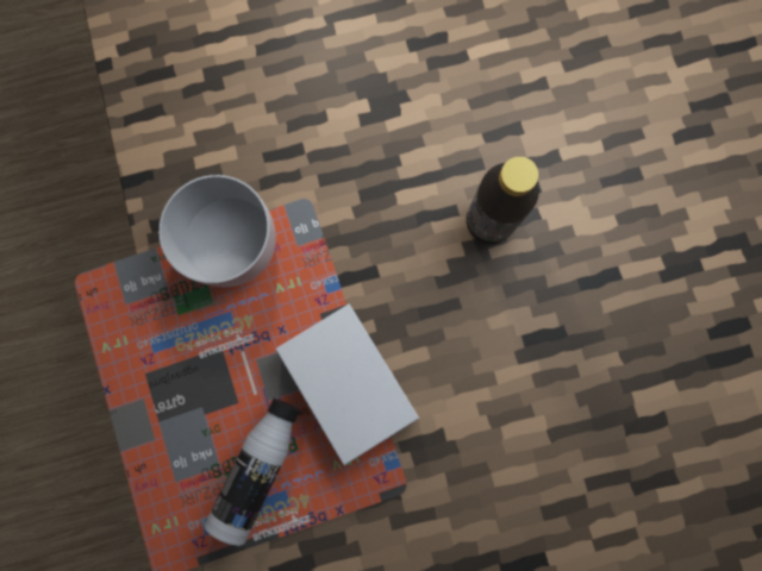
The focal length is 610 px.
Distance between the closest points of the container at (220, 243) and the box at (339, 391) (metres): 0.08
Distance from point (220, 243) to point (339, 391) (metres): 0.21
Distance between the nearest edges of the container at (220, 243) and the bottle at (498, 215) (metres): 0.20
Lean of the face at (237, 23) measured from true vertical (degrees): 90
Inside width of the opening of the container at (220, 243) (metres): 0.10
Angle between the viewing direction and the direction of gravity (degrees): 8
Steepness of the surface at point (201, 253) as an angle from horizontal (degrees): 0
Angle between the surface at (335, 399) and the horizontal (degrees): 0
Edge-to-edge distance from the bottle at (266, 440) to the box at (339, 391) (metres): 0.01
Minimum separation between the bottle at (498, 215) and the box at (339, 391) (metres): 0.15
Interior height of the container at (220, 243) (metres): 0.06
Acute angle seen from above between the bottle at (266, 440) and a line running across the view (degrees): 65
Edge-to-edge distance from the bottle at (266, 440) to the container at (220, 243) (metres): 0.12
